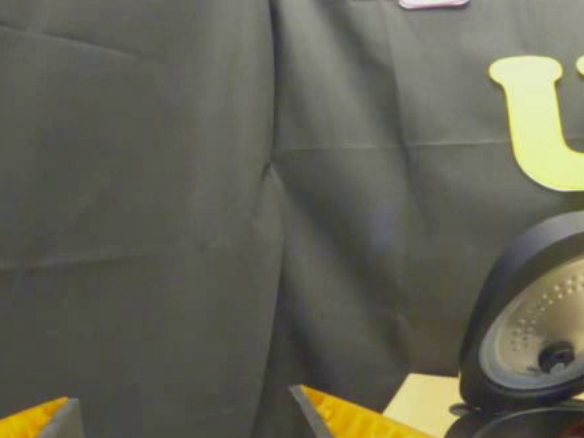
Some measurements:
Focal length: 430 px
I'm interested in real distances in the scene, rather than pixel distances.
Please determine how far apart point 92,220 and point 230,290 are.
38.0 cm
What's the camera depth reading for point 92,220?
59.9 cm
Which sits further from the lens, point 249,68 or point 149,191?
point 249,68
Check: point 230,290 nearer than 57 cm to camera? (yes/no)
no
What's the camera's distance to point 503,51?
81.7 cm
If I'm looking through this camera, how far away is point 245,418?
93.6 cm
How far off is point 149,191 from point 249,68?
45.9 cm
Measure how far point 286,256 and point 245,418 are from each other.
46.9 cm
